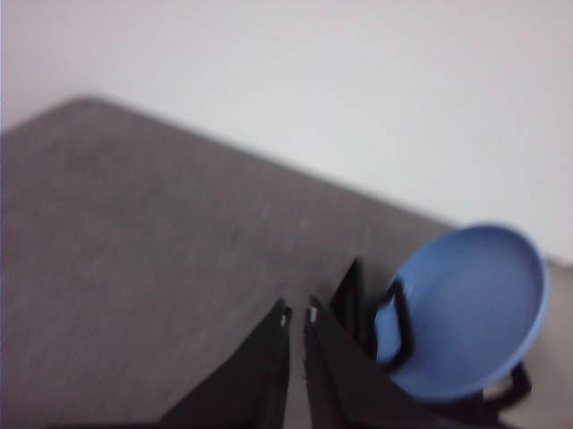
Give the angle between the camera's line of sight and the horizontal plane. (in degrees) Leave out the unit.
31
